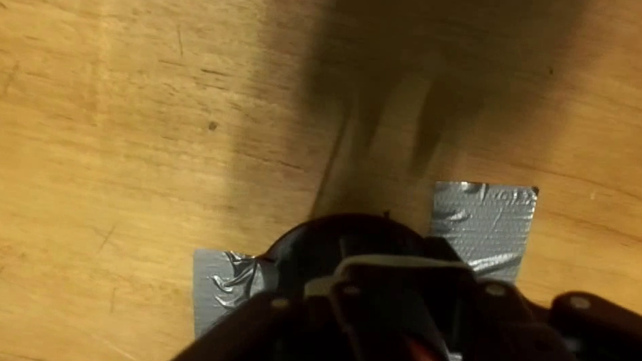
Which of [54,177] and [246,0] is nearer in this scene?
[246,0]

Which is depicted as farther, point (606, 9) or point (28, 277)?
point (28, 277)

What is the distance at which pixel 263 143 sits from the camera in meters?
0.231

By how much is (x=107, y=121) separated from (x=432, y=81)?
0.147 metres

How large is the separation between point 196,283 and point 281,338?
0.520 feet

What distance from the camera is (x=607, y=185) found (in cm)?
23.8

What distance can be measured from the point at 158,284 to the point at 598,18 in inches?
9.40

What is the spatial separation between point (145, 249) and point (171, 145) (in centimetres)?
6.0

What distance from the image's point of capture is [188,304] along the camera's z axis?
10.40 inches

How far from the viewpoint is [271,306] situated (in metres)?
0.115

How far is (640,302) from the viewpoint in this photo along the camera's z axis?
0.262 meters

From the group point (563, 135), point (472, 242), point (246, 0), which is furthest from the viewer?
point (472, 242)

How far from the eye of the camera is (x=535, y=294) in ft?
0.856

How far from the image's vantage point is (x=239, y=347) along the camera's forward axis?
0.101m

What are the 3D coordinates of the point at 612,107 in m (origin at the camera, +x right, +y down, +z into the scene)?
(0.128, -0.032, 0.224)

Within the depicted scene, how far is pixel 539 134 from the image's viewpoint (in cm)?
22.9

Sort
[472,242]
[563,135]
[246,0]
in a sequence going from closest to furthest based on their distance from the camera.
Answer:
[246,0] → [563,135] → [472,242]

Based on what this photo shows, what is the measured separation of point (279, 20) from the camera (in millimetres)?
211

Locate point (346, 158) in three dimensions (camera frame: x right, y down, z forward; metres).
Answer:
(0.012, -0.010, 0.234)

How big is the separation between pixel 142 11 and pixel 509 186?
0.597 ft

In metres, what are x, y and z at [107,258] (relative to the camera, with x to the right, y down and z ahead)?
(-0.111, 0.040, 0.254)

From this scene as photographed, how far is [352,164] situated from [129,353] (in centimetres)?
16.8

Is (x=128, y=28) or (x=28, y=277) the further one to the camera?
(x=28, y=277)
